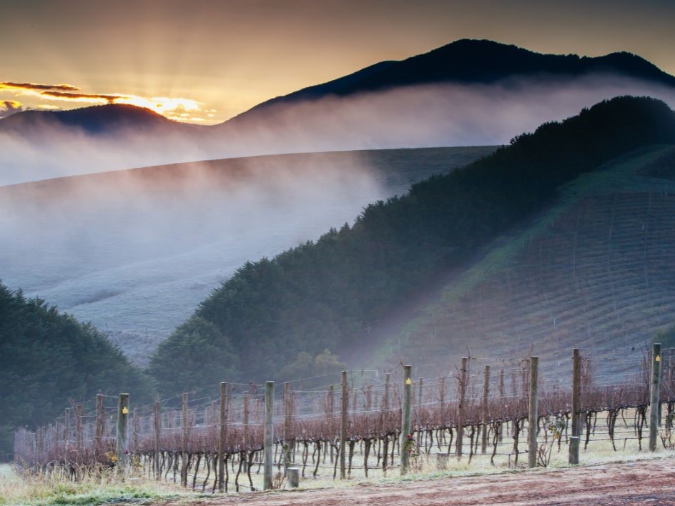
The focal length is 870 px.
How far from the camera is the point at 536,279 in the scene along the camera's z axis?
2719 inches

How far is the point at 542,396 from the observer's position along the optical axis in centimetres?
2945

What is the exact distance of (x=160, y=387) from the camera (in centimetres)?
5484

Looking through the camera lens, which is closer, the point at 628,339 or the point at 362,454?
the point at 362,454

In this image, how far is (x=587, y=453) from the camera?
63.2 ft

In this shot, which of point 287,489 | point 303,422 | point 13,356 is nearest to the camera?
point 287,489

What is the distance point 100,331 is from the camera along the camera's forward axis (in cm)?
6697

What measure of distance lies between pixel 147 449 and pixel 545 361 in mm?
32992

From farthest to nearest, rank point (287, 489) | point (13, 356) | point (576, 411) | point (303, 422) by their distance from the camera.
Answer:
point (13, 356) → point (303, 422) → point (576, 411) → point (287, 489)

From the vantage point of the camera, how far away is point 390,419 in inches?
933

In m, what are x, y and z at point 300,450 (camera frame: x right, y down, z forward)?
(-1.47, 7.91, 34.83)

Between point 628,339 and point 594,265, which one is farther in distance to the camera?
point 594,265

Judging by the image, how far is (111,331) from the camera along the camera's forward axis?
6779cm

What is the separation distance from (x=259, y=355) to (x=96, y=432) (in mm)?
36630

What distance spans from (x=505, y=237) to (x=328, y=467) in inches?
2248

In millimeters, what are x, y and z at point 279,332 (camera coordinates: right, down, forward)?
(-4048, 5608, 61236)

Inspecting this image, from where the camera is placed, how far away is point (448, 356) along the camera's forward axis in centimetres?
5947

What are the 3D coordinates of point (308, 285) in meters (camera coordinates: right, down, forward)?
(-2.19, 2.47, 65.98)

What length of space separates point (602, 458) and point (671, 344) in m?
43.0

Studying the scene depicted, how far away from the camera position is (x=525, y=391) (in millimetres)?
27920

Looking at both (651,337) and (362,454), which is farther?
(651,337)

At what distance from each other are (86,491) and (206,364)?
45.0 m

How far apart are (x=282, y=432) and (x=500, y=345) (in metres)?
33.2
